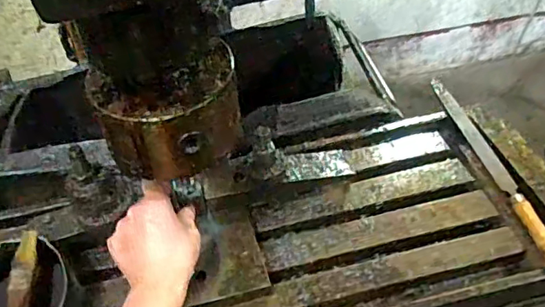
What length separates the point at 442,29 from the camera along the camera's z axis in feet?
6.586

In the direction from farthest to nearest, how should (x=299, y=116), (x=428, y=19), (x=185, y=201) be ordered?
(x=428, y=19)
(x=299, y=116)
(x=185, y=201)

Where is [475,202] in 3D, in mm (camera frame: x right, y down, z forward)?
(217, 52, 582)

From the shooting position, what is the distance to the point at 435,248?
0.547 meters

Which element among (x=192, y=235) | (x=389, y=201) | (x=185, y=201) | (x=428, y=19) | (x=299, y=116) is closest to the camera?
(x=192, y=235)

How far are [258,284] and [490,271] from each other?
23.0cm

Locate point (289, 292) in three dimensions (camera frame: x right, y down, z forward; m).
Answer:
(0.016, 0.136, 0.516)

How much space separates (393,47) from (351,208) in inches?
62.60

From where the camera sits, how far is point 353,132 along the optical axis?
2.164 feet

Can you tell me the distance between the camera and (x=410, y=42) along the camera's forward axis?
2027 mm

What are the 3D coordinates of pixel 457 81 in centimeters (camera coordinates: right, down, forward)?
(70.8, -28.1, 208.2)

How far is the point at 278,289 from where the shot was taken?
51.6cm

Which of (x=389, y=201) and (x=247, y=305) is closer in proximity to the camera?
(x=247, y=305)

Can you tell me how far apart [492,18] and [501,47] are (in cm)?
14.3

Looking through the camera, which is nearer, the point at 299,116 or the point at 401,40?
the point at 299,116

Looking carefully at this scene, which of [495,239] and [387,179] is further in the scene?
[387,179]

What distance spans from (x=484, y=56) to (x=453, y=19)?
244 mm

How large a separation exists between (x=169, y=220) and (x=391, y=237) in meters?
0.239

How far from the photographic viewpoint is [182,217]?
50.5cm

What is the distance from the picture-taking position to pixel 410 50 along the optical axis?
205.0 centimetres

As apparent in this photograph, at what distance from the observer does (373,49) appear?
2.054 m

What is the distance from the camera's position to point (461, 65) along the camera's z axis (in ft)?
6.840

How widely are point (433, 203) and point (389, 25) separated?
4.783 ft
